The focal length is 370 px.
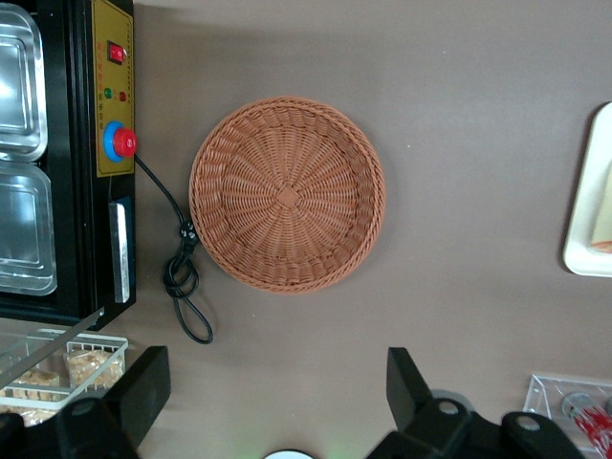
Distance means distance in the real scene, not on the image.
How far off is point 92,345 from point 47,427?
666mm

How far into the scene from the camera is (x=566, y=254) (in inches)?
23.07

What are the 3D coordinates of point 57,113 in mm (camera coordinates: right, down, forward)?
(-314, -152, 462)

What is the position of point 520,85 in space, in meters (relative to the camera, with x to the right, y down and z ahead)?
(0.312, -0.219, 0.542)

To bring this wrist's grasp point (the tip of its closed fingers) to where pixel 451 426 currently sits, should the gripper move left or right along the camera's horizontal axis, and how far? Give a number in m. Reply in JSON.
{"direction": "right", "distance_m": 0.050}

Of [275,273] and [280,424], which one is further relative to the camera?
[280,424]

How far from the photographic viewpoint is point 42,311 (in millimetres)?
529

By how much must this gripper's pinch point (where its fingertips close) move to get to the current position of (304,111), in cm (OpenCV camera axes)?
(0.6, -22.6, 36.0)

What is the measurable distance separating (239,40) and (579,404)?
2.692 feet

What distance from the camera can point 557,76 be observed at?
21.10 inches

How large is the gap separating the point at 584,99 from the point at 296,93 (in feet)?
1.390

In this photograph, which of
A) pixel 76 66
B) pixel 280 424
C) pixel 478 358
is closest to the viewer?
pixel 76 66

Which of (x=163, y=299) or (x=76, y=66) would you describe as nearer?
(x=76, y=66)

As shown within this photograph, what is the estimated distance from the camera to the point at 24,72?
19.04 inches

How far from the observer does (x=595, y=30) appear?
0.521m

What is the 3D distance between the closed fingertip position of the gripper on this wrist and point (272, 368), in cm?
55.3

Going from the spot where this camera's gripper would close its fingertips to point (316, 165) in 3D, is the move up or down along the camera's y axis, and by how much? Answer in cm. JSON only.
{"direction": "up", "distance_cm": 15.8}

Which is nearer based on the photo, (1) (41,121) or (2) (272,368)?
(1) (41,121)

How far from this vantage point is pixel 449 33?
535 mm

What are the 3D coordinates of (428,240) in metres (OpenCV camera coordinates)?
(0.196, 0.010, 0.603)

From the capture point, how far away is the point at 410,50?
543 millimetres

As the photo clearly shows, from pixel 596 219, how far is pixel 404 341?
0.357 m

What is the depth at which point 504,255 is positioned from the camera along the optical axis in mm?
600

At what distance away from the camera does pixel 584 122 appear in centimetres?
54.7

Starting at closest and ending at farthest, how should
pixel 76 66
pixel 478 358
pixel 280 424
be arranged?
1. pixel 76 66
2. pixel 478 358
3. pixel 280 424

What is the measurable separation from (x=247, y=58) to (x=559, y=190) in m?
0.523
